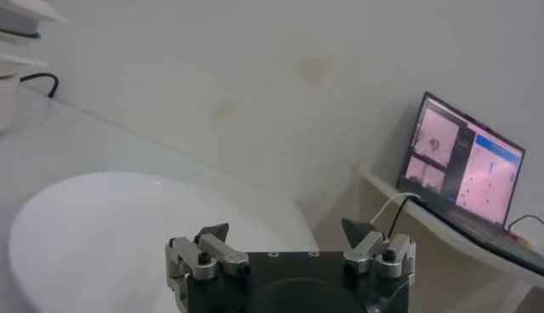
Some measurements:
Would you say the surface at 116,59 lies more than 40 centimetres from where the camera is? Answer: Yes
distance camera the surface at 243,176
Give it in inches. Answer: 28.7 inches
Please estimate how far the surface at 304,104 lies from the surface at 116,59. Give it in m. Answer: 0.450 metres
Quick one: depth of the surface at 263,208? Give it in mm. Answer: 612 millimetres
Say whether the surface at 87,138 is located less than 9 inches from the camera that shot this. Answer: No
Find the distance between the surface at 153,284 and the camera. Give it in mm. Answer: 273 millimetres
